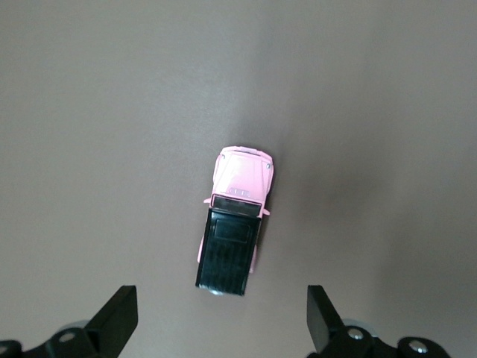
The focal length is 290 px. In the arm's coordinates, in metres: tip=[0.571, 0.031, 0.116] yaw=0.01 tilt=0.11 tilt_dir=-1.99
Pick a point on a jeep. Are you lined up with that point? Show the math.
Jeep: at (232, 228)
Going straight down, the gripper lands at: (232, 240)
Gap right in the image ≈ 0.000 m
Gap up in the image ≈ 0.010 m
Image right, in the arm's axes = (cos(yaw), sin(yaw)) = (cos(0.01), sin(0.01)) = (1.000, 0.010)
Image up, in the arm's axes = (-sin(yaw), cos(yaw)) = (-0.010, 1.000)
Move = gap right × image right + gap up × image up = 0.000 × (1.000, 0.010) + 0.010 × (-0.010, 1.000) = (0.000, 0.010) m
Target = tip + move = (0.571, 0.031) + (0.000, 0.010) = (0.571, 0.041) m
Distance to move = √(0.000² + 0.010²) = 0.010 m
Lined up (within 0.02 m)? 0.010 < 0.02, so yes
